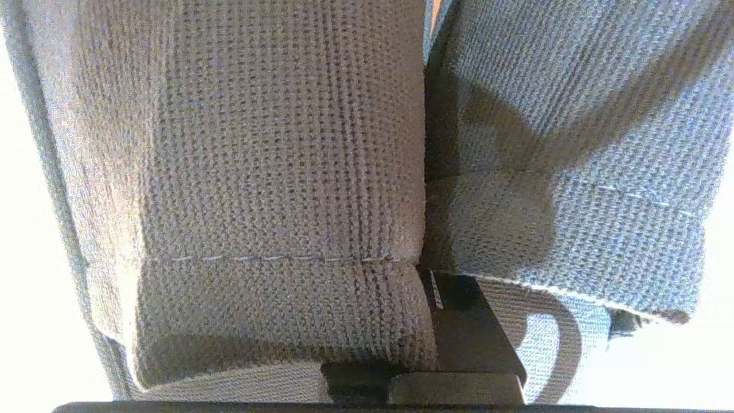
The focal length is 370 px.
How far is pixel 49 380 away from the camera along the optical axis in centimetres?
21.6

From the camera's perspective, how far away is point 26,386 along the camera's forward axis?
0.705ft
